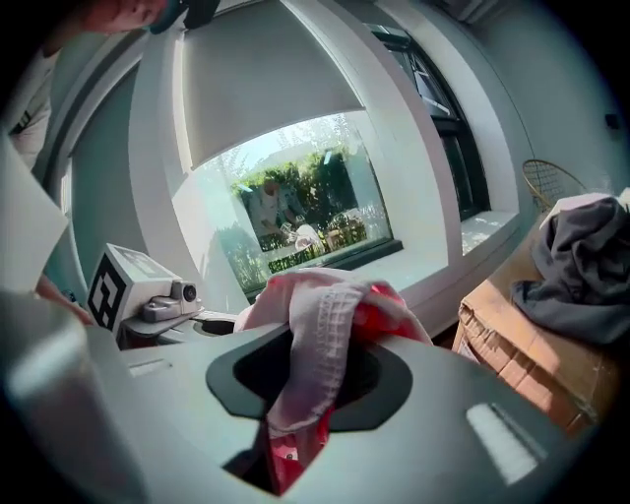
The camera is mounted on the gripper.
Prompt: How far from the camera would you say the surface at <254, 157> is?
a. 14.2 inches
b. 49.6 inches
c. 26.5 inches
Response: c

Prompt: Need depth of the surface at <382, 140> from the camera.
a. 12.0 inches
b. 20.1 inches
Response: b

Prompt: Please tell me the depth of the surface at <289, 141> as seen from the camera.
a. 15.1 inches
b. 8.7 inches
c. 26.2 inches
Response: c

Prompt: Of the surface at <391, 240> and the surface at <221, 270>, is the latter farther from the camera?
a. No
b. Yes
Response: a

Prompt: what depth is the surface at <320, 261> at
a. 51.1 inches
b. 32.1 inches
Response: b

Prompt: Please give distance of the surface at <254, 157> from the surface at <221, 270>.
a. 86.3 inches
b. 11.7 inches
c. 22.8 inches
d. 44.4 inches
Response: c

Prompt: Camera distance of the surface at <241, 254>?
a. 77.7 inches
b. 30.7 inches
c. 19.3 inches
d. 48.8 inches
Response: b

